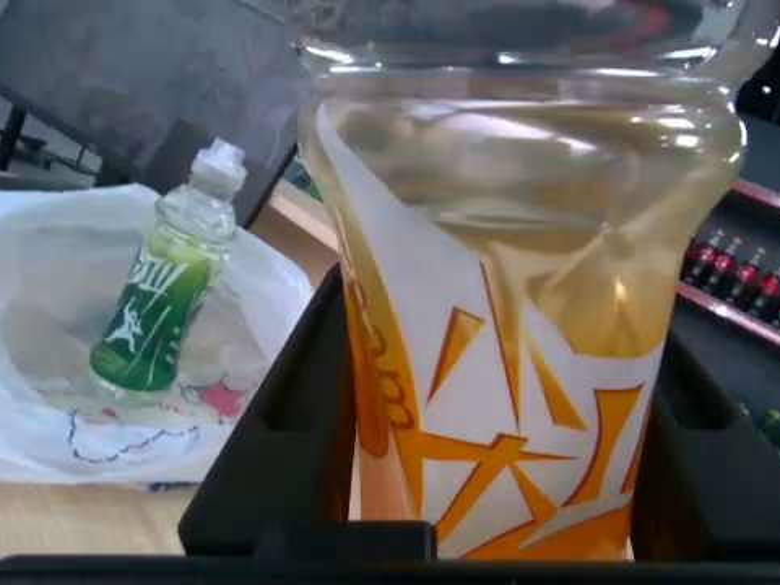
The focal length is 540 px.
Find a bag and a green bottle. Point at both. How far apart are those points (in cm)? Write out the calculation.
Bag: pixel (18, 374), depth ≈ 40.3 cm
Green bottle: pixel (163, 293), depth ≈ 43.0 cm
Difference across the image ≈ 11.5 cm
Depth difference = 43.0 − 40.3 = 2.7 cm
Distance = √(difference across the image² + depth difference²) = √(11.5² + 2.7²) = 11.8 cm
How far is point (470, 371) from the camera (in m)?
0.076
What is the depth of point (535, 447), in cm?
7.9
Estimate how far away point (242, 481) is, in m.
0.070
